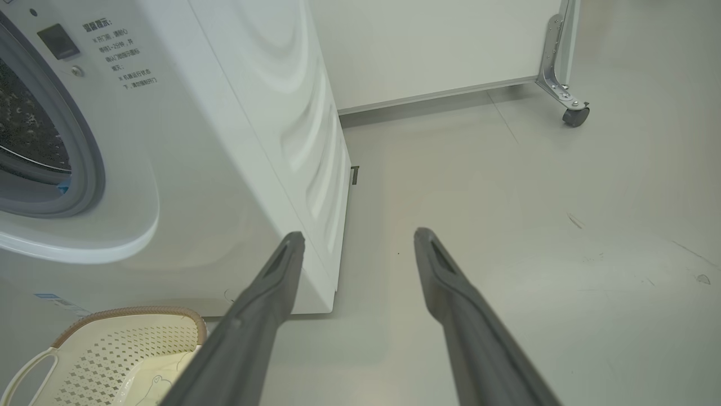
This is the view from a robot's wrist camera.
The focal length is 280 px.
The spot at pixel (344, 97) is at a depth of 32.1 in.
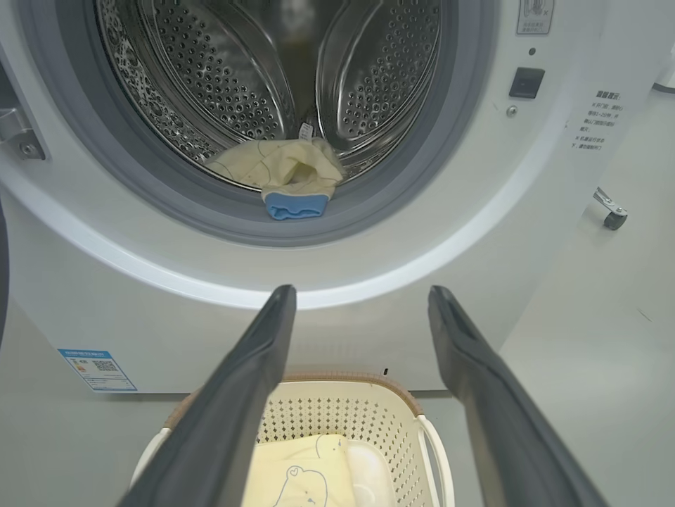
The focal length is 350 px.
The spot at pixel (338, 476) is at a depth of 16.7 in.
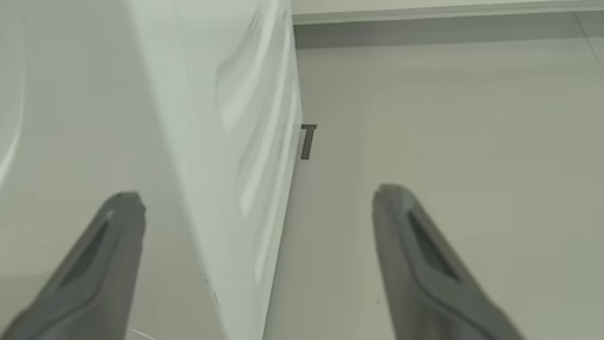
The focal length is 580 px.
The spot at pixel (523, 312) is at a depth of 23.8 in.
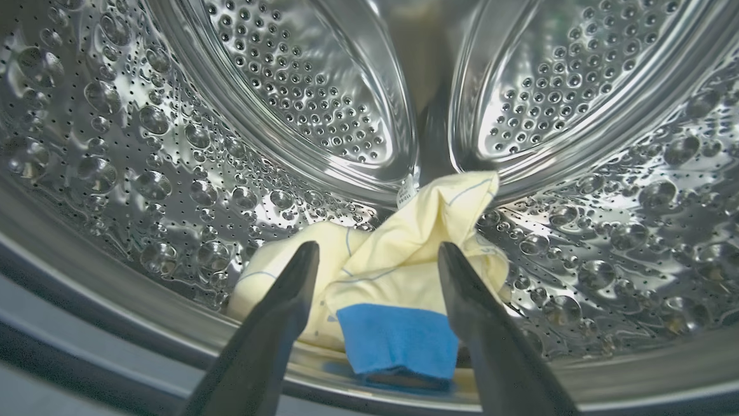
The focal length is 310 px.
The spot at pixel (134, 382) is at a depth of 4.9 in.
